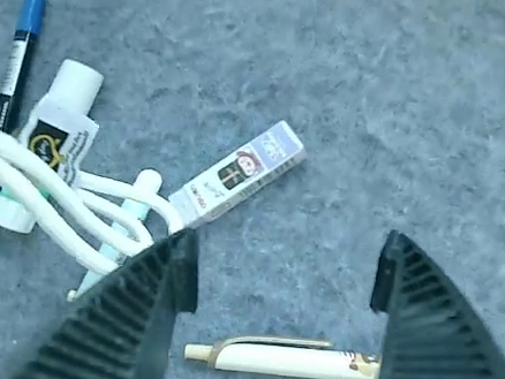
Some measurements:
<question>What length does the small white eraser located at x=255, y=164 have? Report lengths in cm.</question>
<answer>5.9cm</answer>
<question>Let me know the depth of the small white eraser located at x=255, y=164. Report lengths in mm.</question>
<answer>219mm</answer>
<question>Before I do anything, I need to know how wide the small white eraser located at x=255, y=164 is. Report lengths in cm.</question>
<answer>2.0cm</answer>
